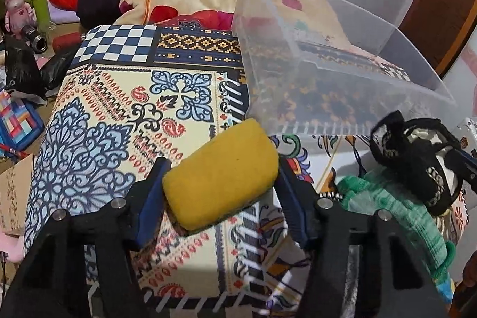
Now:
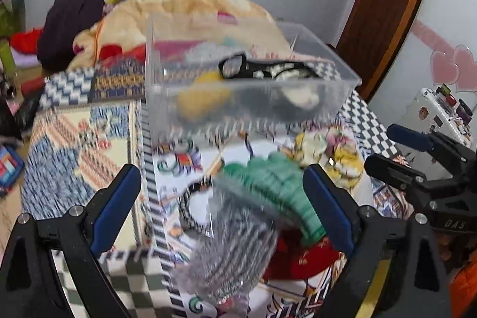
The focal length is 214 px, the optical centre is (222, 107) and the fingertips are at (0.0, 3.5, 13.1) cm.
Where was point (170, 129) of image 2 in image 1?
[278, 119]
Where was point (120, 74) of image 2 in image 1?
[194, 36]
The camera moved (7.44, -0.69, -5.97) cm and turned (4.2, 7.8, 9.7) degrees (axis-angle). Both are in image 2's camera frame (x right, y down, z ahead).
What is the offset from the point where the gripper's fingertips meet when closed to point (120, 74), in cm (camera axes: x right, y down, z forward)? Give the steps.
Match in image 1: (194, 36)
Lens distortion: too large to triangulate
Estimated depth ~ 28.4 cm
Right of the camera ~ -14.8 cm
Down from the camera ~ -4.8 cm
From the fingertips = (right, down, depth) - fingertips = (-14.8, -4.8, 28.4) - (0.0, 3.5, 13.1) = (-14.8, -8.3, 15.3) cm
Would the fingertips close on that exact spot? no
